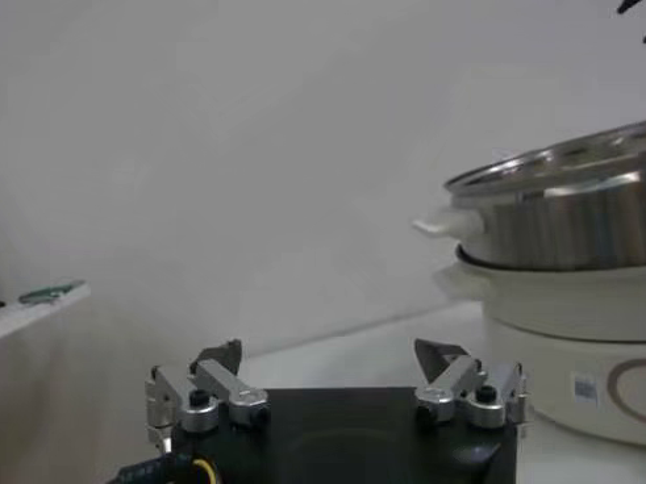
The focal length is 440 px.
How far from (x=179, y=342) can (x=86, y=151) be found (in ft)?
1.19

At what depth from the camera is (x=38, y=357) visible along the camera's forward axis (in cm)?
76.9

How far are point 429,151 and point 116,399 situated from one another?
2.307ft

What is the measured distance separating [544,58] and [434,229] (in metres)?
0.45

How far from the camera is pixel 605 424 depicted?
0.33 m

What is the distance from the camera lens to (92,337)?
2.491ft

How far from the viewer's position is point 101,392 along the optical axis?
775 mm

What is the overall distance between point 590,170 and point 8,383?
0.96 m

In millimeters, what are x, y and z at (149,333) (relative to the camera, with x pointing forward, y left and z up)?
(755, 310, -163)

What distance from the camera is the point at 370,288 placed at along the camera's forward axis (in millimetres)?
731

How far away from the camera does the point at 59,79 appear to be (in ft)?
2.28

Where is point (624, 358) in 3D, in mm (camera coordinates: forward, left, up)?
(315, -214, -83)

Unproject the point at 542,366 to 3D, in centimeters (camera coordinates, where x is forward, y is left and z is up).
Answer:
(36.4, -18.1, -10.3)

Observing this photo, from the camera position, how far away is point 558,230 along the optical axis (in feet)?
1.06

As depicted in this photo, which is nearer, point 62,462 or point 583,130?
point 583,130

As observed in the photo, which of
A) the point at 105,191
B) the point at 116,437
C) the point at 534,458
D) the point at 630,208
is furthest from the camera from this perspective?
the point at 116,437

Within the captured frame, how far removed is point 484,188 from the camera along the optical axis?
363mm

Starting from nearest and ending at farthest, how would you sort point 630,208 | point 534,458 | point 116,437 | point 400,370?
point 630,208 → point 534,458 → point 400,370 → point 116,437

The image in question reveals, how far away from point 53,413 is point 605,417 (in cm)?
87.5

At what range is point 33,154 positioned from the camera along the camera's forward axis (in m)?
0.71

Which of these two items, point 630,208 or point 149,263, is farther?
point 149,263

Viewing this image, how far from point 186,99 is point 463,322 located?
21.90 inches

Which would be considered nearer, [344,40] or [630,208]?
[630,208]
